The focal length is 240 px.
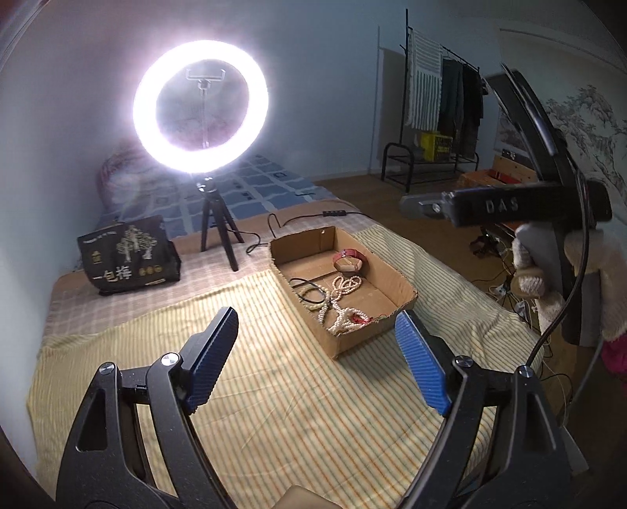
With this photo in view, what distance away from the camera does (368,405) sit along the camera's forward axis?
0.264 meters

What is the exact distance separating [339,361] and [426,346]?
0.273 meters

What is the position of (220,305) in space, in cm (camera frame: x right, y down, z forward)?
(-17.2, 10.8, 40.9)

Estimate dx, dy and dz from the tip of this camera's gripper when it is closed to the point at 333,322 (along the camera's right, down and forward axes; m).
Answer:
(0.031, 0.088, 0.248)

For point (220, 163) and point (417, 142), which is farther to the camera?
point (417, 142)

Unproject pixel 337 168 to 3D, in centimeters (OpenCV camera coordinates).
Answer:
(21.5, -72.6, 214.0)

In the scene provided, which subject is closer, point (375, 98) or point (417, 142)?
point (375, 98)

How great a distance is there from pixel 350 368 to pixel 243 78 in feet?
1.740

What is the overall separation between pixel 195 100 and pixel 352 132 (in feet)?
6.352

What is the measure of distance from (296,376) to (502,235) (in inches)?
66.74

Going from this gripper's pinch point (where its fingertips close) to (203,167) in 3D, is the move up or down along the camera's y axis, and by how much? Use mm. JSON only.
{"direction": "up", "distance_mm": 190}

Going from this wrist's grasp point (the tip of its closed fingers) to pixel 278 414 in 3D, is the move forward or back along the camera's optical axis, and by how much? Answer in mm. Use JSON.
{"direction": "forward", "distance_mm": 123}

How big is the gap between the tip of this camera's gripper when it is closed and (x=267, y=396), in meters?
0.227

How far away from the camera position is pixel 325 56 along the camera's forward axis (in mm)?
1511

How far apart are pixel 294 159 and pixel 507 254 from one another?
1721 millimetres

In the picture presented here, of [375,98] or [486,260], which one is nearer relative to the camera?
[486,260]

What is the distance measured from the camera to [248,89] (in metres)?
0.381

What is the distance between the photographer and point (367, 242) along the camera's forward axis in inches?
23.25

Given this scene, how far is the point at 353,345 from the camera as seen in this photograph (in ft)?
1.063

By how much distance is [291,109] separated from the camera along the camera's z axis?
1649 millimetres

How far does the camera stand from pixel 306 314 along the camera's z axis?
343 millimetres

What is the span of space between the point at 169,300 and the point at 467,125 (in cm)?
279.2

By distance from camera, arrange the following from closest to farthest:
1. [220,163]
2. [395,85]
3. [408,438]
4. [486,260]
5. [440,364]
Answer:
[440,364] < [408,438] < [220,163] < [486,260] < [395,85]

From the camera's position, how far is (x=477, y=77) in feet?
5.467

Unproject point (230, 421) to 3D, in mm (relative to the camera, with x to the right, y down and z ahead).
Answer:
(-108, 224, 237)

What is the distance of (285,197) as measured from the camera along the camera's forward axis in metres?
0.901

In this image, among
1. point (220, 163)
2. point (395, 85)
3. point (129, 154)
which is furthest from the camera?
point (395, 85)
